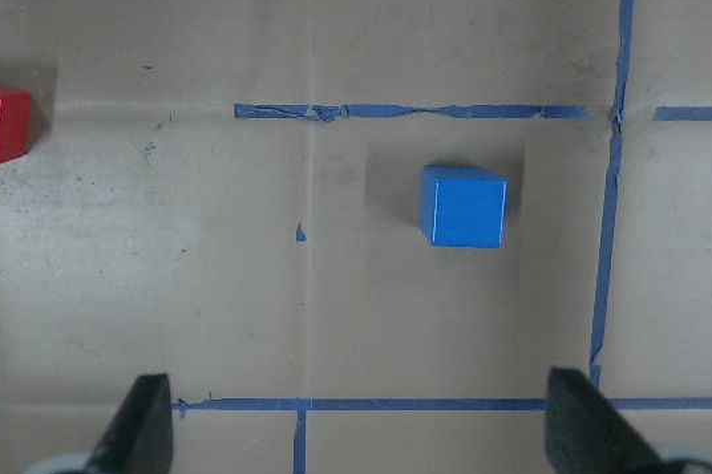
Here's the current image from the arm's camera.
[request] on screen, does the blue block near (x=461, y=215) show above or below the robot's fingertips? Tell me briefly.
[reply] The blue block near (x=461, y=215) appears above the robot's fingertips in the frame.
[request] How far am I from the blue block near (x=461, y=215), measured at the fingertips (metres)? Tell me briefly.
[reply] 0.279m from the fingertips.
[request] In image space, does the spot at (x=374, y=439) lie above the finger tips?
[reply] No.
